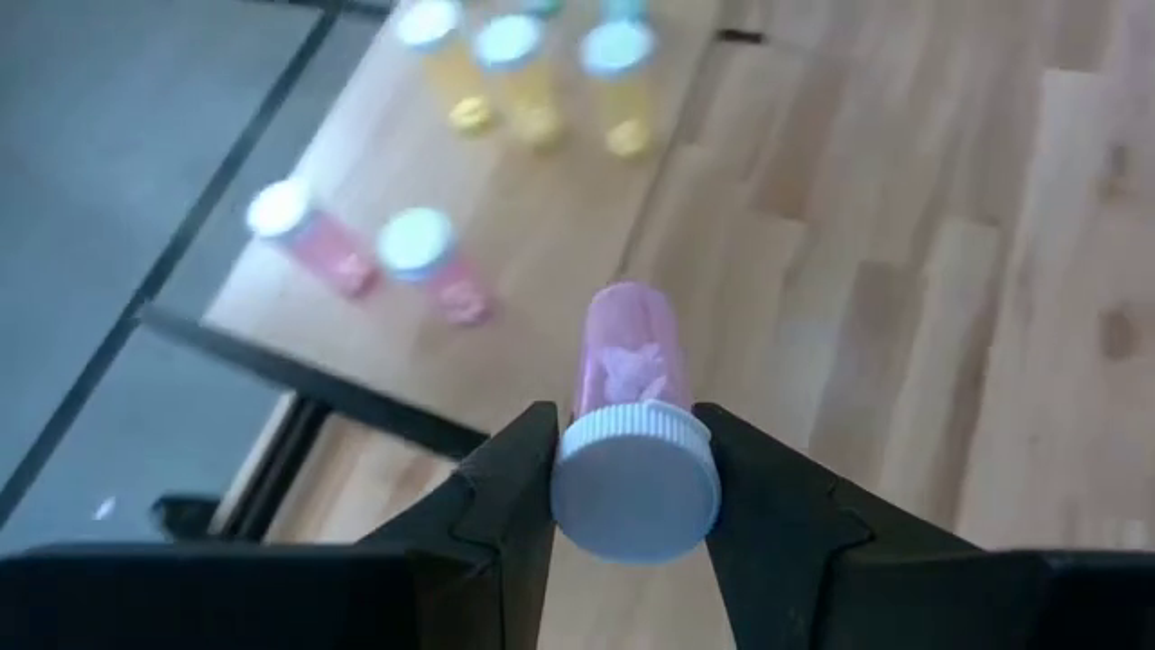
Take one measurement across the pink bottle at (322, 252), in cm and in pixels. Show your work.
True size ≈ 6.5 cm
Edges: (261, 191), (363, 293)
Apparent size = √((363 − 261)² + (293 − 191)²) = 144 px
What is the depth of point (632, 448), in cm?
8.3
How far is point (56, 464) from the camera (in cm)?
144.1
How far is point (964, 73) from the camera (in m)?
0.436
